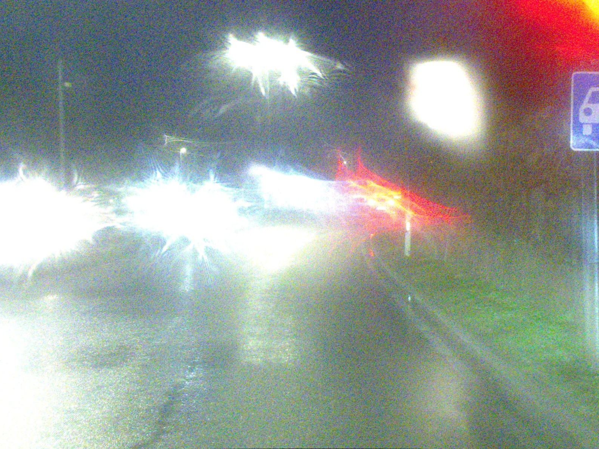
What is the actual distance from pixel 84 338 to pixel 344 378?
3.80m

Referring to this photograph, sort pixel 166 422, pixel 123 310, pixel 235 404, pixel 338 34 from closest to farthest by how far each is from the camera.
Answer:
pixel 166 422 → pixel 235 404 → pixel 123 310 → pixel 338 34

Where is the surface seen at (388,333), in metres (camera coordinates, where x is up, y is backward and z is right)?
(-1.23, -14.56, 1.00)

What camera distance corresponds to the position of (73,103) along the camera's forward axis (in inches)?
1332

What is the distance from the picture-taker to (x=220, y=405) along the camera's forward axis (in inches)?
362

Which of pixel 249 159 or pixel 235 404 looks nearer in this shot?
pixel 235 404

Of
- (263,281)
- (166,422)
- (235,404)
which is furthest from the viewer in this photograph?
(263,281)

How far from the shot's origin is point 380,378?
423 inches

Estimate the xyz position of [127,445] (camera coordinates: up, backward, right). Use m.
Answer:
(-1.35, -7.90, -1.05)

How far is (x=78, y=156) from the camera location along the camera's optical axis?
111ft

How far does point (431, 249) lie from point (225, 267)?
139ft

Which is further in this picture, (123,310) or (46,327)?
(123,310)

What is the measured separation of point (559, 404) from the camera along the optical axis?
30.8 feet

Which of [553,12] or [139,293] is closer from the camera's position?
[553,12]

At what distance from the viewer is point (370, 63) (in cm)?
2449

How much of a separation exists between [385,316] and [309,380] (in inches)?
233

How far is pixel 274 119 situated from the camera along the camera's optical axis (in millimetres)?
70577

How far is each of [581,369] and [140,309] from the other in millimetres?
8193

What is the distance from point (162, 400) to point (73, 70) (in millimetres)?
24955

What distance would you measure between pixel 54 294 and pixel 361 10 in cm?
838

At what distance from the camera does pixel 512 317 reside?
13.9 meters

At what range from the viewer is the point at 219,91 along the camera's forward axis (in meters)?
70.2

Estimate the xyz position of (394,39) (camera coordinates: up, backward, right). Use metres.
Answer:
(3.49, -24.27, 1.79)
